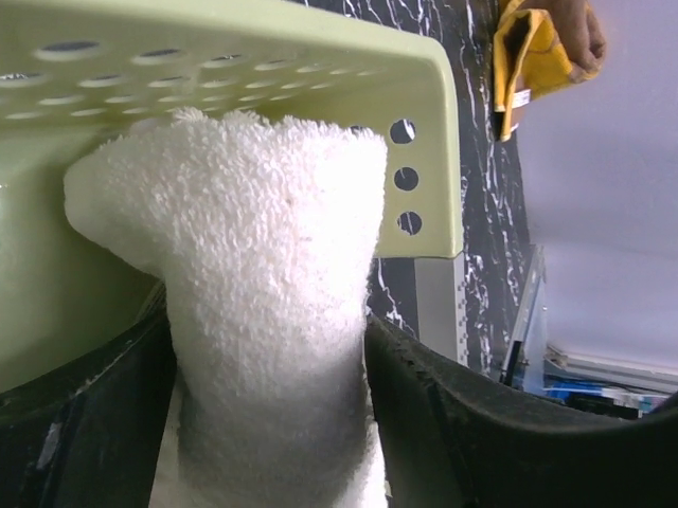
Input: Quick sanity check: is the white terry closer than 26 millimeters to the end effector tips? (Y/N)
Output: N
